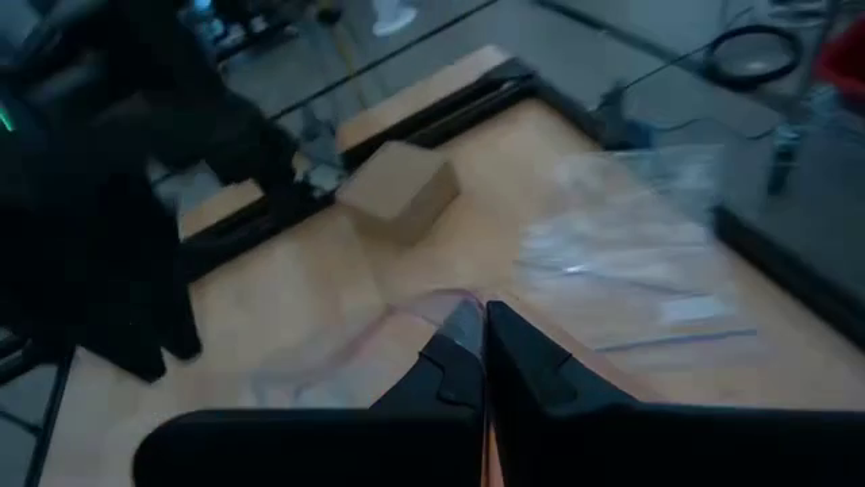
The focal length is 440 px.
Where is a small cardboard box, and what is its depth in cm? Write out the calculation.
Location: (398, 194)
Opposite edges: (362, 231), (439, 153)
Apparent size = √((439 − 362)² + (231 − 153)²) = 110 px
Physical size ≈ 13.2 cm
Distance from the camera = focal length × physical size / apparent size = 440 × 13.2 / 110 = 52.8 cm
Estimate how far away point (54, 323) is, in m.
0.208
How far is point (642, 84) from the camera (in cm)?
169.9
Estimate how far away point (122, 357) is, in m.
0.227
